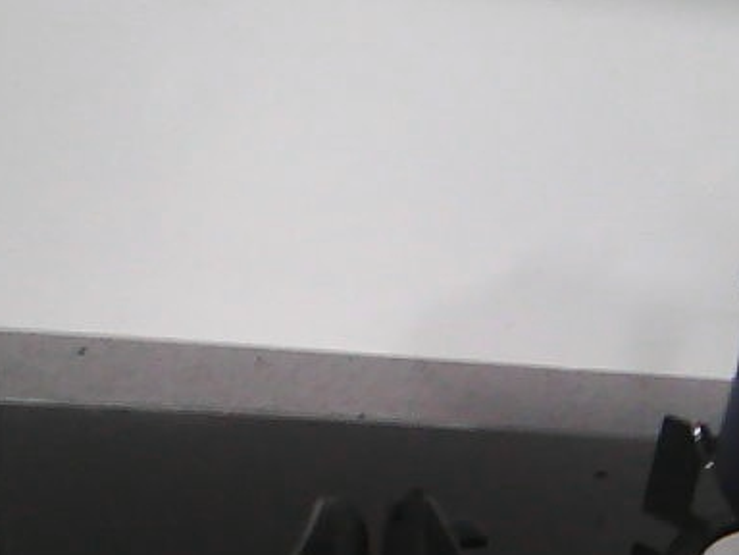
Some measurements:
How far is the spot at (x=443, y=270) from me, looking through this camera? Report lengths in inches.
22.7 in.
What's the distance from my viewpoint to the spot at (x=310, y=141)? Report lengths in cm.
53.9 cm.
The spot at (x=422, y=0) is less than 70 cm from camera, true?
Yes.
